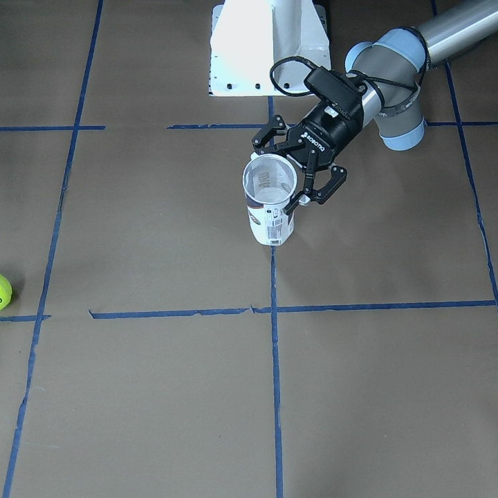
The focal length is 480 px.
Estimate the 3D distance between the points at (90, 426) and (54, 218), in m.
0.386
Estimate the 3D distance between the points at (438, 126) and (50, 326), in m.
0.840
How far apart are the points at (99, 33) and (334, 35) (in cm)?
53.3
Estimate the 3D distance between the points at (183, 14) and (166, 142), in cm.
36.9
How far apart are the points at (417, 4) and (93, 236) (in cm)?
92.5
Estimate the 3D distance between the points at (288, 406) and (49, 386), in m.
0.382
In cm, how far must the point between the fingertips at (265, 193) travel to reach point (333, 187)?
9.8
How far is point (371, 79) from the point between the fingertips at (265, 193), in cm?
22.5
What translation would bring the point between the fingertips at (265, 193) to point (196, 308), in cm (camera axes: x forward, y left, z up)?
13.0, 13.2, -18.3
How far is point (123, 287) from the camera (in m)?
0.841
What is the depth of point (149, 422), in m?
0.752
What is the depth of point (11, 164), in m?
0.929
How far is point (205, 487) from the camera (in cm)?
72.0
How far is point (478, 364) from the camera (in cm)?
81.2
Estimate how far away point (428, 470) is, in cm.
74.1
